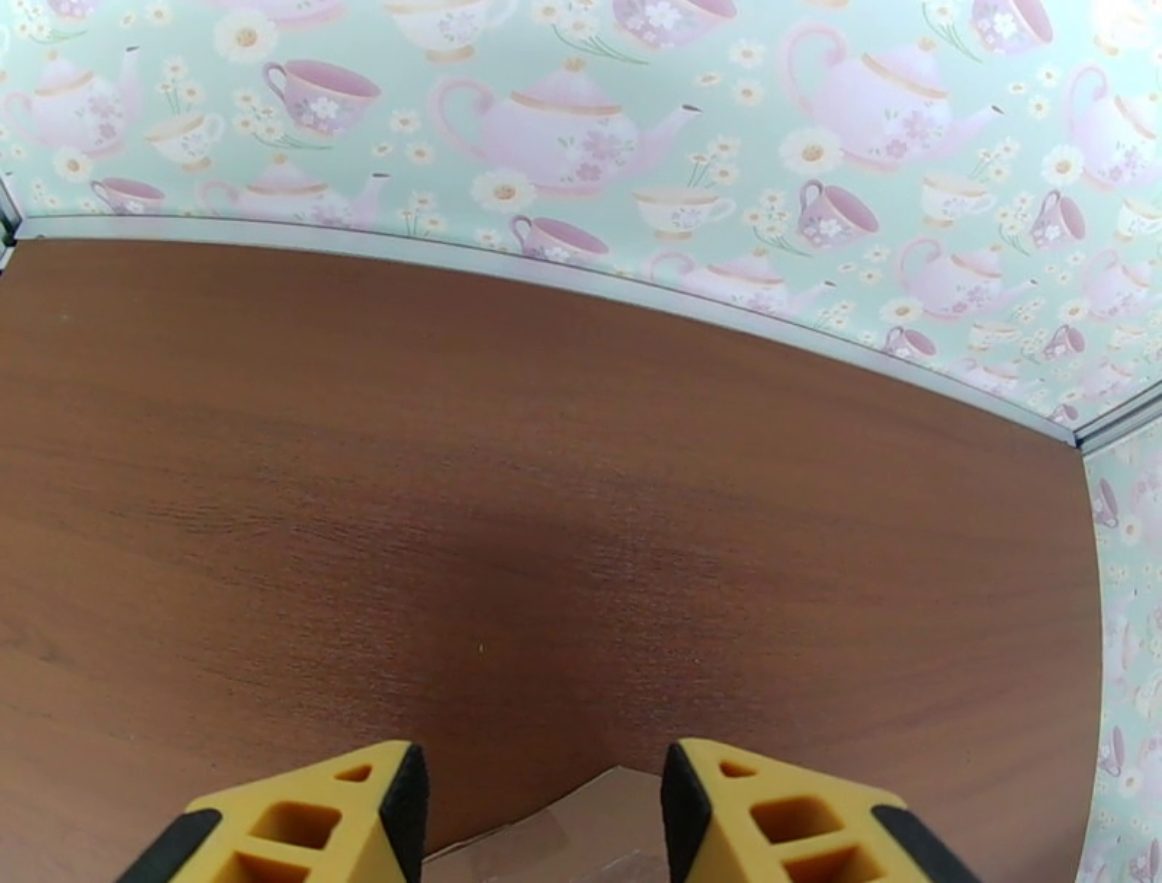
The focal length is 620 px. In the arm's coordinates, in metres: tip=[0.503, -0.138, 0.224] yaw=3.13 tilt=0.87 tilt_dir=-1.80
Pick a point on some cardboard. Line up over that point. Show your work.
Cardboard: at (599, 835)
Spot straight below the gripper: (445, 704)
Gap right in the picture ≈ 0.080 m
Gap up in the picture ≈ -0.074 m
Picture right, in the arm's axes = (cos(yaw), sin(yaw)) = (cos(3.13), sin(3.13)) = (-1.000, 0.012)
Picture up, in the arm's axes = (-sin(yaw), cos(yaw)) = (-0.012, -1.000)
Move = gap right * picture right + gap up * picture up = 0.080 * (-1.000, 0.012) + (-0.074) * (-0.012, -1.000) = (-0.079, 0.075) m
New position = tip + move = (0.503, -0.138) + (-0.079, 0.075) = (0.424, -0.063) m
Distance to move = sqrt((-0.079)^2 + 0.075^2) = 0.109 m
Lined up to begin with (within 0.02 m)? 0.109 >= 0.02, so no
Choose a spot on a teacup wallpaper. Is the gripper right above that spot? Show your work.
Teacup wallpaper: at (925, 182)
Spot straight below the gripper: (445, 704)
Gap right in the picture ≈ 0.255 m
Gap up in the picture ≈ 0.281 m
Picture right, in the arm's axes = (cos(yaw), sin(yaw)) = (cos(3.13), sin(3.13)) = (-1.000, 0.012)
Picture up, in the arm's axes = (-sin(yaw), cos(yaw)) = (-0.012, -1.000)
Move = gap right * picture right + gap up * picture up = 0.255 * (-1.000, 0.012) + 0.281 * (-0.012, -1.000) = (-0.258, -0.278) m
New position = tip + move = (0.503, -0.138) + (-0.258, -0.278) = (0.245, -0.416) m
Distance to move = sqrt((-0.258)^2 + (-0.278)^2) = 0.379 m
Lined up (within 0.02 m)? 0.379 >= 0.02, so no
